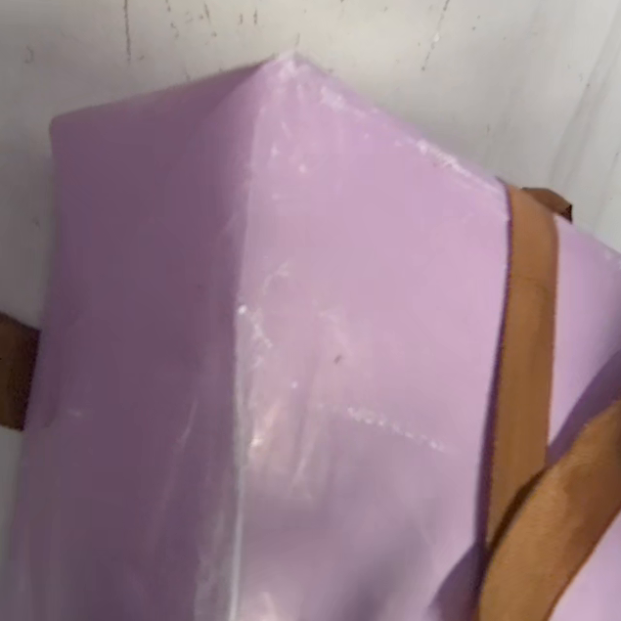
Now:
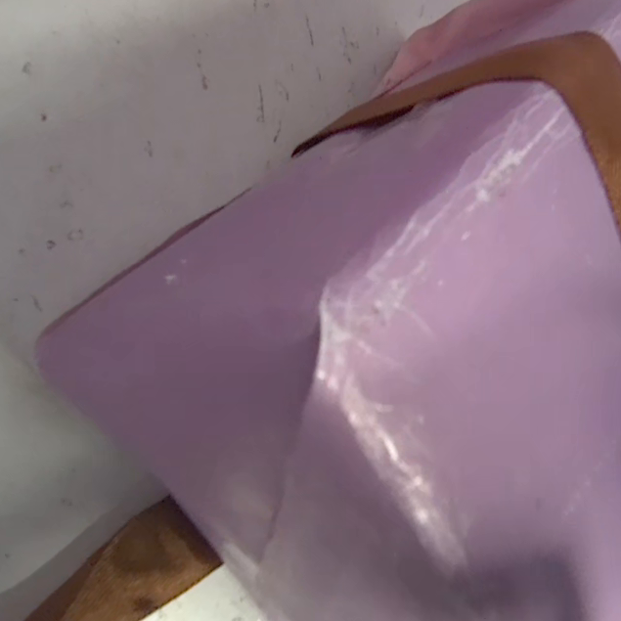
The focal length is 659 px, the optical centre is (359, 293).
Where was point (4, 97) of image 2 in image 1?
out of view
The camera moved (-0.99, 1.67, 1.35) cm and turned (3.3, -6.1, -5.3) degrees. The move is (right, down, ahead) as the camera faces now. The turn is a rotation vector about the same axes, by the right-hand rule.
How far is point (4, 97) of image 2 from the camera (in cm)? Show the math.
In image 1: out of view, so can't triangulate
Estimated depth ≈ 12.6 cm
